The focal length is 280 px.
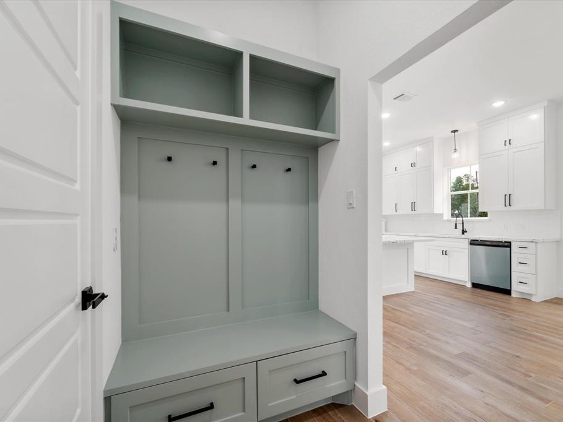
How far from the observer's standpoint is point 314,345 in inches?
66.9

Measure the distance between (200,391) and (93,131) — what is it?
135 cm

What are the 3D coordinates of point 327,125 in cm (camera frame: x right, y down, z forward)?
(36, -67, 215)

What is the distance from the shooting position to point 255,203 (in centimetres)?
213

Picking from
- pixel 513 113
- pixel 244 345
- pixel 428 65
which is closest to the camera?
pixel 244 345

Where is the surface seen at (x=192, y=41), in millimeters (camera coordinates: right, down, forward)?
(-540, -1033, 1706)

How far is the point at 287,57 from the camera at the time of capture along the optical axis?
1.91 meters

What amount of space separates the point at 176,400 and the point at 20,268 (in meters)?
1.10

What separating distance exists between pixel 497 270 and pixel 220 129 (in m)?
5.02

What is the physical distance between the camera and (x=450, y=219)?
573 cm

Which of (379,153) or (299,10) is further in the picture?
(299,10)

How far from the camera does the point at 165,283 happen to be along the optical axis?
1851mm

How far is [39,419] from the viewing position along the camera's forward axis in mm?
742

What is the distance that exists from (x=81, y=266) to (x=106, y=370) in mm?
608

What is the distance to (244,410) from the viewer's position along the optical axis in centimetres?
152

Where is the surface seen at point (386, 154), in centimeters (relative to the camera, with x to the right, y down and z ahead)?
(270, -145, 698)

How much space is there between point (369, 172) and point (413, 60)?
0.67 m

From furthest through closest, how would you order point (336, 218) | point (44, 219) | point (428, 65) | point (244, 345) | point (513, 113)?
1. point (513, 113)
2. point (428, 65)
3. point (336, 218)
4. point (244, 345)
5. point (44, 219)

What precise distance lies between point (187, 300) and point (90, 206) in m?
0.98

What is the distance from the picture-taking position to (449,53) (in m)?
2.81

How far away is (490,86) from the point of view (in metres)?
3.52

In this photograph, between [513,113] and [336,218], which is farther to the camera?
[513,113]

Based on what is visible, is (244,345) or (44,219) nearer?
(44,219)
